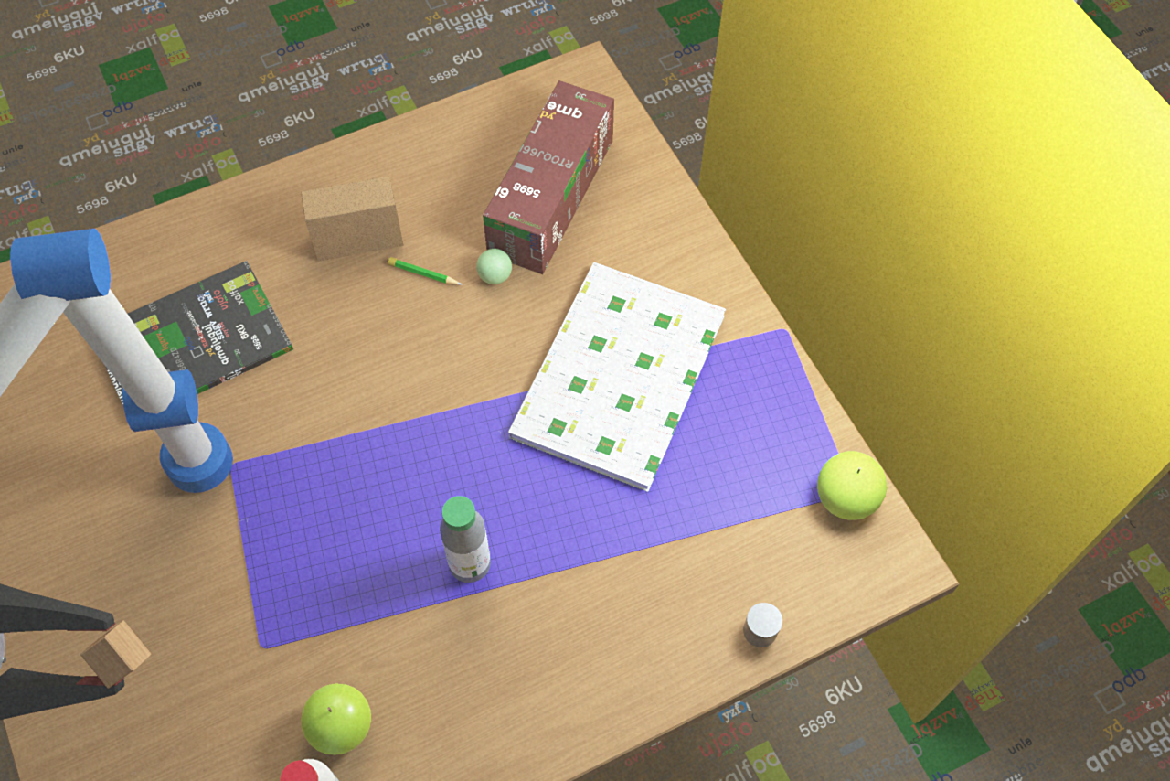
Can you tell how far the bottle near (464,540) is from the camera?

1.19 m

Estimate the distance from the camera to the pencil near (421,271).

1.44 m

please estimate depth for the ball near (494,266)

1.41 m

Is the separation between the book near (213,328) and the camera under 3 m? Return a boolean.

True

